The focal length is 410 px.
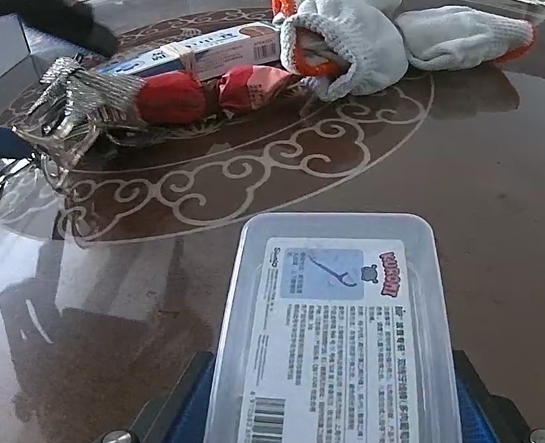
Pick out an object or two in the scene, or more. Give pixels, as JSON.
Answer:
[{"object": "clear plastic container", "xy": [331, 370]}]

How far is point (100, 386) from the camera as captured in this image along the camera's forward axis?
12.5 centimetres

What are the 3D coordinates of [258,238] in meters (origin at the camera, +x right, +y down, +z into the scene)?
(-0.004, 0.005, 0.120)

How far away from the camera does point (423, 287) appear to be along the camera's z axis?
10.1 cm

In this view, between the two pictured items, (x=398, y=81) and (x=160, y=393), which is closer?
(x=160, y=393)

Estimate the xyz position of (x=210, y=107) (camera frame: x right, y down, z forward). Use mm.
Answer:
(-36, -65, 224)

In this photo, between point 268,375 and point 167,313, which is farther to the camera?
point 167,313

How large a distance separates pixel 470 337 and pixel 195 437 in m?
0.09

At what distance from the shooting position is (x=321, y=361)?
0.300ft

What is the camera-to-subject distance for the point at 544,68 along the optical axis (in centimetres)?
26.4

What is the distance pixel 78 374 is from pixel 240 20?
0.35 metres

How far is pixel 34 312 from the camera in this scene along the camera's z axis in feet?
0.49

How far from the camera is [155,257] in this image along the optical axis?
0.533ft

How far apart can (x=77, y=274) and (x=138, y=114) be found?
0.320 feet

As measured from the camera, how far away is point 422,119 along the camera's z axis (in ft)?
0.70

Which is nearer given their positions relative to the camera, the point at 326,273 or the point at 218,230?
the point at 326,273

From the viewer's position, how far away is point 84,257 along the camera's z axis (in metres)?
0.17
